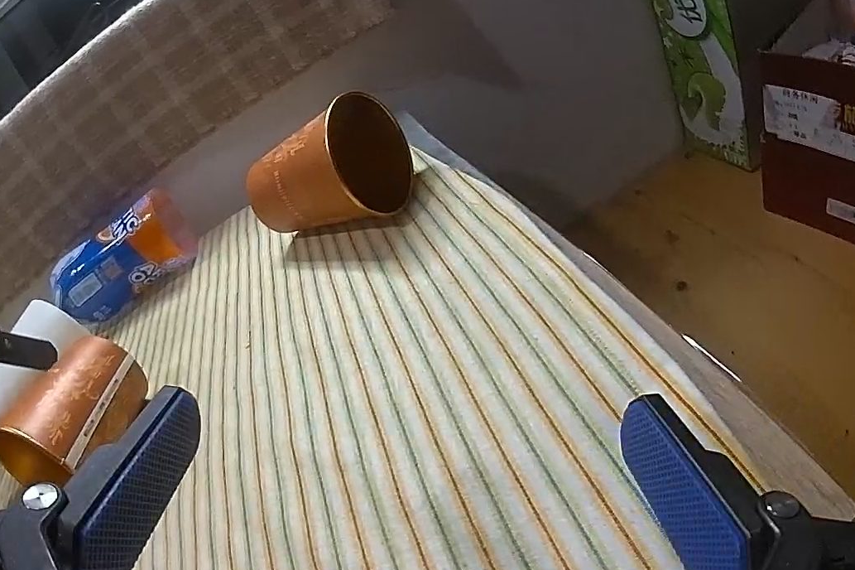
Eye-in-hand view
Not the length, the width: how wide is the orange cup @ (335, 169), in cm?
approximately 6.0 cm
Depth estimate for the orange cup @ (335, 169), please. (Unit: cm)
approximately 25.4 cm
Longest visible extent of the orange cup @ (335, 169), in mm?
approximately 100 mm
